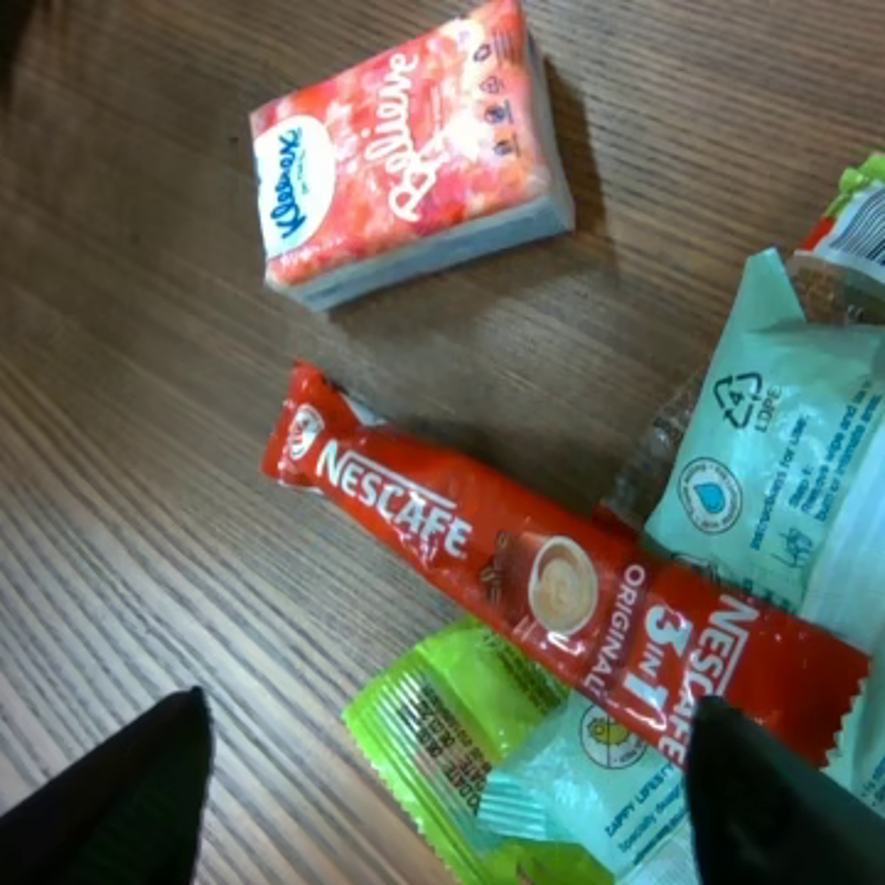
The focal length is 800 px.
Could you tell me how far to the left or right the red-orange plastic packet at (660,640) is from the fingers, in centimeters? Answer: 3.6 cm right
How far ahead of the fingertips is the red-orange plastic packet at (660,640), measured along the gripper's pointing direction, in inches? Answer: roughly 1.5 in
